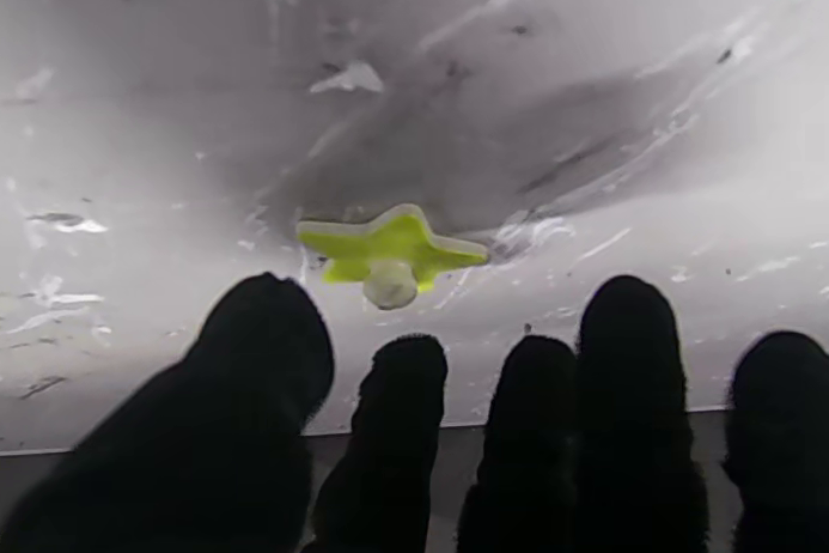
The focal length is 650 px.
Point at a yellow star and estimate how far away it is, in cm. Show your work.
Pixel: (388, 254)
Edge pixels: (326, 268), (475, 243)
Apparent size = √((475 - 326)² + (268 - 243)²) = 151 px
Actual size ≈ 3.6 cm
Depth = focal length × actual size / apparent size = 650 × 3.6 / 151 = 15.5 cm
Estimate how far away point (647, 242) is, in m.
0.155
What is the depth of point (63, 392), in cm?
32.5
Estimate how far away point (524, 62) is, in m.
0.101
